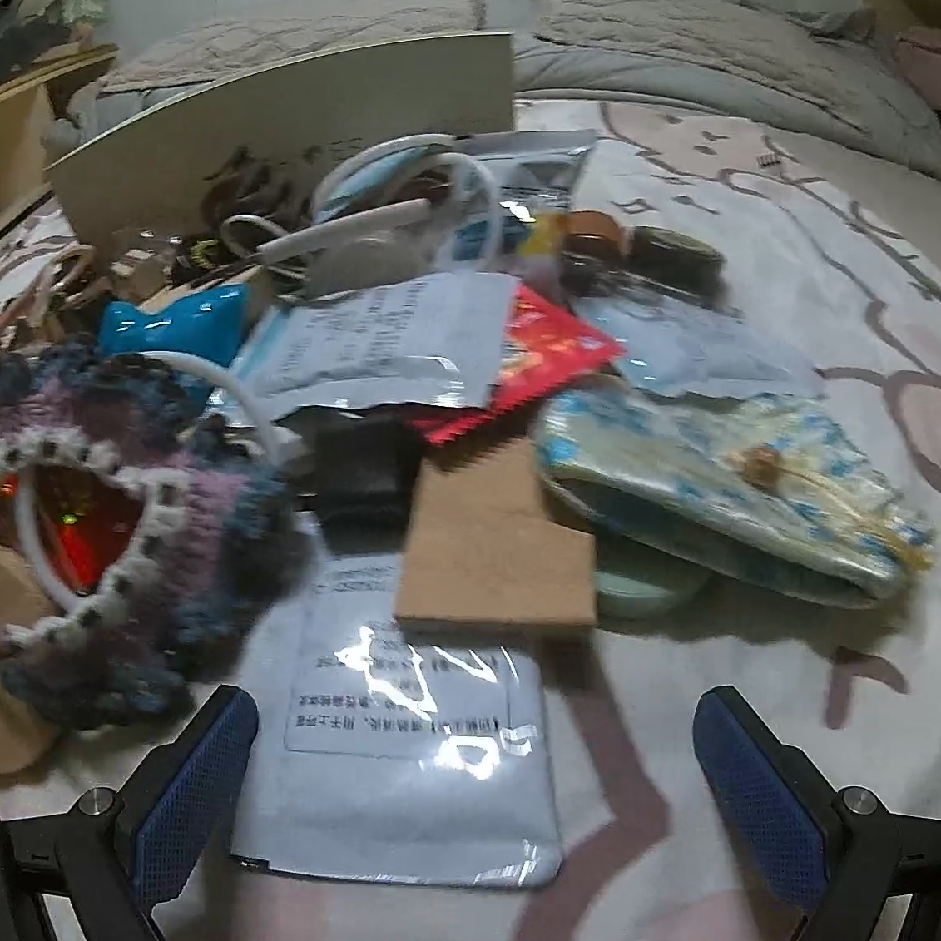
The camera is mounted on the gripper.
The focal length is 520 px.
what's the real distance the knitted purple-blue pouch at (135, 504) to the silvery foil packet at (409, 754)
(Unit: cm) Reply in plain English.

Best guess: 9.0 centimeters.

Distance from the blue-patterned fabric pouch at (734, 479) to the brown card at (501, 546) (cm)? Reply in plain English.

My estimate is 6.1 centimeters.

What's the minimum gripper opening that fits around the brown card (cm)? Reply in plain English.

About 4.2 centimeters across.

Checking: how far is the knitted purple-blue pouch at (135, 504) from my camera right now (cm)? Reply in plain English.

Looks like 10.9 centimeters.

